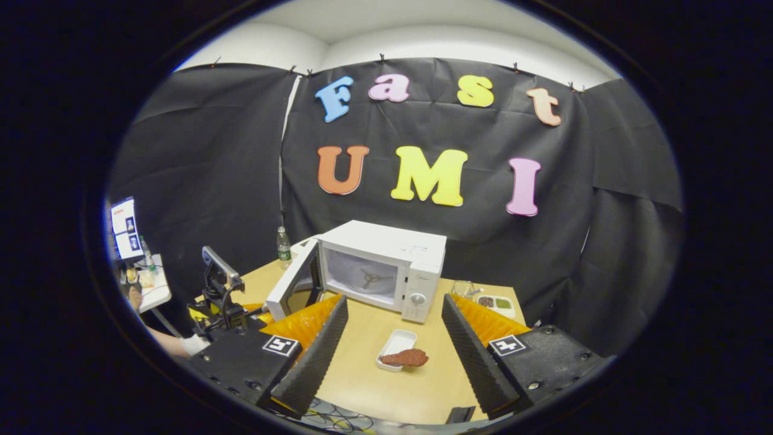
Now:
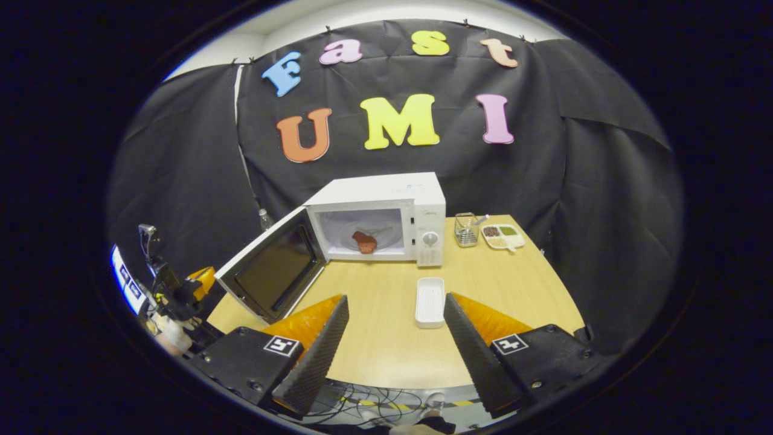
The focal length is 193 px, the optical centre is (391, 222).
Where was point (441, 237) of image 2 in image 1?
[428, 299]
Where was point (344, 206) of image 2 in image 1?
[350, 250]
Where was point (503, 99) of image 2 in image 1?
[537, 165]
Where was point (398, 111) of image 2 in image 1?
[430, 165]
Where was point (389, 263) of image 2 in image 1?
[378, 308]
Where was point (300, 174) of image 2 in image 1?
[327, 203]
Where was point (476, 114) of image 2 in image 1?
[505, 180]
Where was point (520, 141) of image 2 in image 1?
[544, 213]
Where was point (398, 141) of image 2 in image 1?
[423, 196]
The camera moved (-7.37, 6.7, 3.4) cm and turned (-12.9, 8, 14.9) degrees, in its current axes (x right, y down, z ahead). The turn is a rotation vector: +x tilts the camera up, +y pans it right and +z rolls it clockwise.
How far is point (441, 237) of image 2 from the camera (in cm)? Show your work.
In image 1: (428, 299)
Lens distortion: too large to triangulate
Estimated depth ≈ 53.1 cm
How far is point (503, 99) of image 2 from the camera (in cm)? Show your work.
In image 1: (537, 165)
Lens distortion: too large to triangulate
Estimated depth ≈ 65.8 cm
